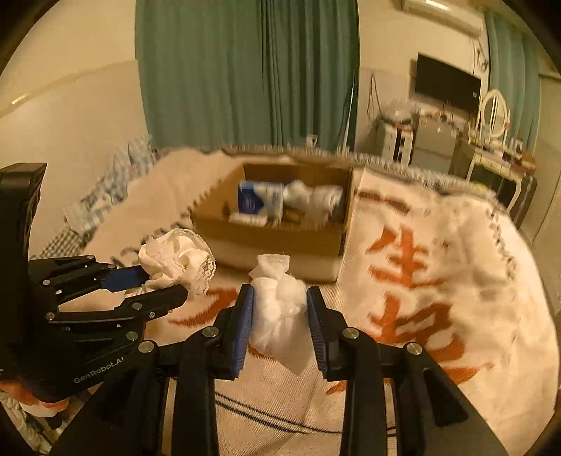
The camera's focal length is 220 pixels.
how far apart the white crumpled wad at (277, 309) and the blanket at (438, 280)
That's roughly 31.6cm.

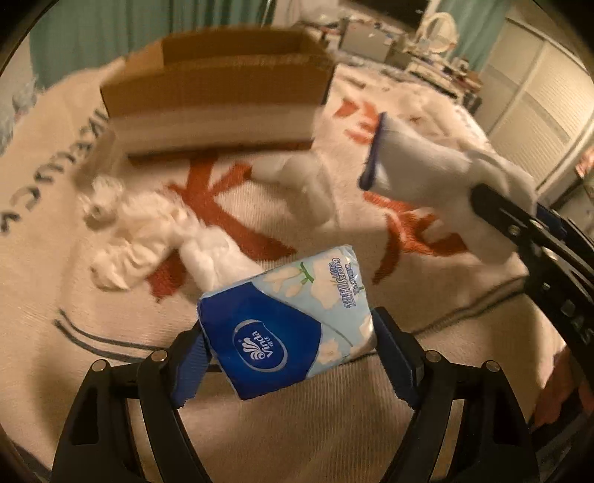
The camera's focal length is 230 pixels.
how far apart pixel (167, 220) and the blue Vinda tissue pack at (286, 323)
That's roughly 11.6cm.

